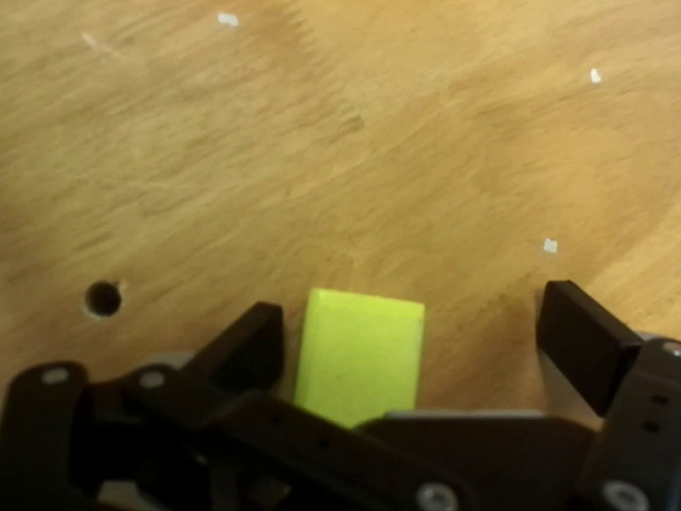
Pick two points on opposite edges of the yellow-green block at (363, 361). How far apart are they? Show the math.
Physical span ≈ 3.2 cm
Endpoints: (300, 353), (418, 369)
Span in the image = √((418 - 300)² + (369 - 353)²) = 119 px
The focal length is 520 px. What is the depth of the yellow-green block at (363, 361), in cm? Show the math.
Distance from the camera = focal length × physical span / span in the image = 520 × 3.2 / 119 = 14.0 cm
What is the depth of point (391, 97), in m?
0.160
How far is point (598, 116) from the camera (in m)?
0.172
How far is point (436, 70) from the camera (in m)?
0.163
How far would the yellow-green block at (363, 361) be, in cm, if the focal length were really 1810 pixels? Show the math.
Distance from the camera = focal length × physical span / span in the image = 1810 × 3.2 / 119 = 48.7 cm
